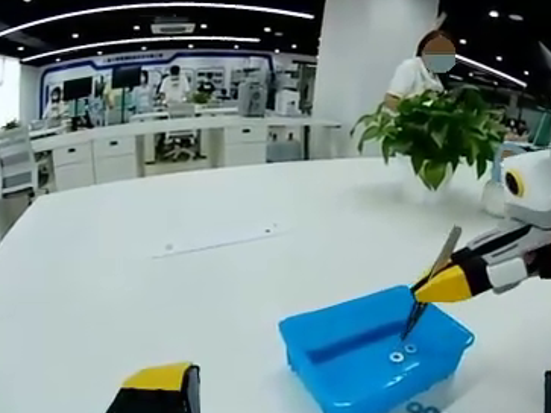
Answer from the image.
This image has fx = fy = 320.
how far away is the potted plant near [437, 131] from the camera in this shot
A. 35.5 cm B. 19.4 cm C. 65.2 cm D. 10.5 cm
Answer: C.
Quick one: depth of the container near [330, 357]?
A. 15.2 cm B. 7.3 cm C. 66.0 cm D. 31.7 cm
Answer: D.
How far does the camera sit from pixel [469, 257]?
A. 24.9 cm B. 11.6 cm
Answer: A.
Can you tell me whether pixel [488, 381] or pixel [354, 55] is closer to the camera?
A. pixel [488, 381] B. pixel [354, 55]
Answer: A.
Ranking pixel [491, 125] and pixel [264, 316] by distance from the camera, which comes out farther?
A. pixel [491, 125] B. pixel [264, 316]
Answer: A.
